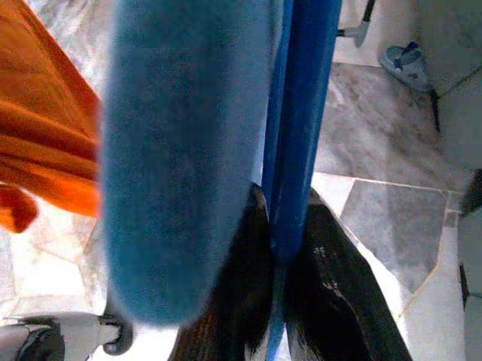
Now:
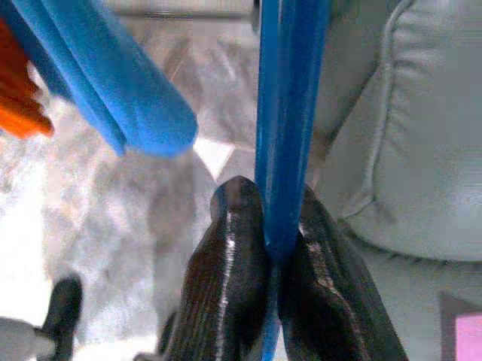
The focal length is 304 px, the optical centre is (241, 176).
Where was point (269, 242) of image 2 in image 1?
on the gripper
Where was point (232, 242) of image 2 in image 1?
moved
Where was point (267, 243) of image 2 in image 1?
on the gripper
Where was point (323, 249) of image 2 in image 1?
on the gripper
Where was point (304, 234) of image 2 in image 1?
on the gripper
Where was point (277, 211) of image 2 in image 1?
on the gripper
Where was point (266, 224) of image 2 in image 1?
on the gripper
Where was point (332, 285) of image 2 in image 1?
on the gripper
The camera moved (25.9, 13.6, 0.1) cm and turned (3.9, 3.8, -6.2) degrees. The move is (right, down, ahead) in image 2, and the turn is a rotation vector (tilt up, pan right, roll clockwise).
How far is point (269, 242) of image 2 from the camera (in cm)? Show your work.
Match in image 1: it moves with the camera, so can't triangulate
Estimated depth ≈ 6.7 cm
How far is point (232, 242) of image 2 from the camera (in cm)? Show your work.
Match in image 1: it moved, so can't triangulate
Estimated depth ≈ 6.3 cm
